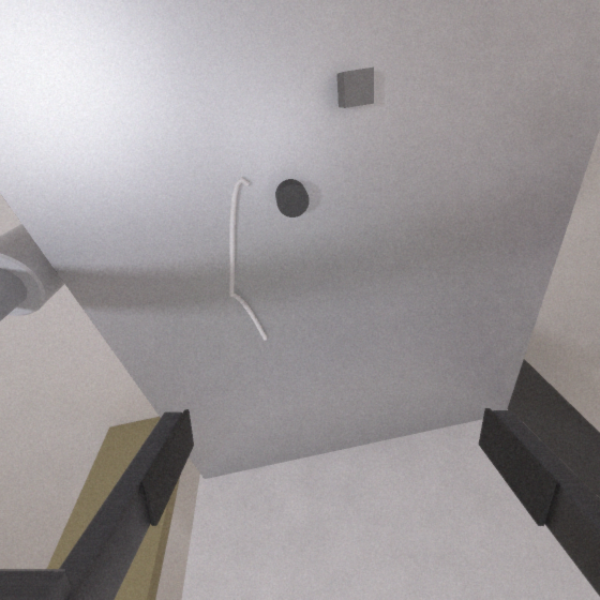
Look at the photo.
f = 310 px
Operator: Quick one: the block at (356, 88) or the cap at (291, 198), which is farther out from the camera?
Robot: The cap
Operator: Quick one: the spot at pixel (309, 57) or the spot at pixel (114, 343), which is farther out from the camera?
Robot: The spot at pixel (114, 343)
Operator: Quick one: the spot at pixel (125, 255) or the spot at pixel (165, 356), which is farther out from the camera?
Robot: The spot at pixel (165, 356)
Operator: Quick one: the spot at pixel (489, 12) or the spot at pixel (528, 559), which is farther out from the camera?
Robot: The spot at pixel (528, 559)
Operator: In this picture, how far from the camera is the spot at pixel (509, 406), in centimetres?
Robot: 145.6cm
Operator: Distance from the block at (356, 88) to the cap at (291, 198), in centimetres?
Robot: 11.9cm
